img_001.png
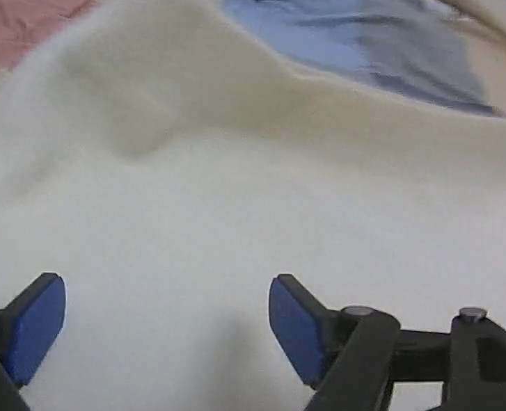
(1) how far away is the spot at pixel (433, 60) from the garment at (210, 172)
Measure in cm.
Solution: 40.6
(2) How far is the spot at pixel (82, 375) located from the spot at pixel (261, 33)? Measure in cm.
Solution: 43.4
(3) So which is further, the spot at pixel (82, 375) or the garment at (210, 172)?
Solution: garment at (210, 172)
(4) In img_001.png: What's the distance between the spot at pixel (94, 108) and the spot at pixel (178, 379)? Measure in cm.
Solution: 13.9
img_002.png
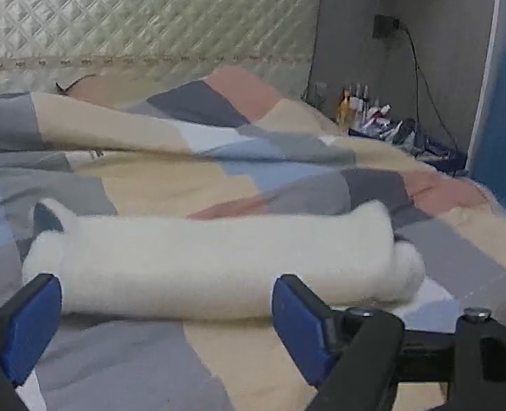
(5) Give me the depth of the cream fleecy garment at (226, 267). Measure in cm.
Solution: 58.3
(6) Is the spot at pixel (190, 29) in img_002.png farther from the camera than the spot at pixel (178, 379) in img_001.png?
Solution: Yes.
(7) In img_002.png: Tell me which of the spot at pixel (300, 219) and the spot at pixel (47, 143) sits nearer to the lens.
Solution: spot at pixel (300, 219)
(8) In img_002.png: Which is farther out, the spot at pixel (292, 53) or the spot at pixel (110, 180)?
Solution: spot at pixel (292, 53)
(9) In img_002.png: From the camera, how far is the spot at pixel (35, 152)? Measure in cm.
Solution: 84.2
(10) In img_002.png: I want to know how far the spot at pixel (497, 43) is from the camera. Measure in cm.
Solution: 153.1
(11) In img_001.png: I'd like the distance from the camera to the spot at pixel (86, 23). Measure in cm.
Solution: 23.5
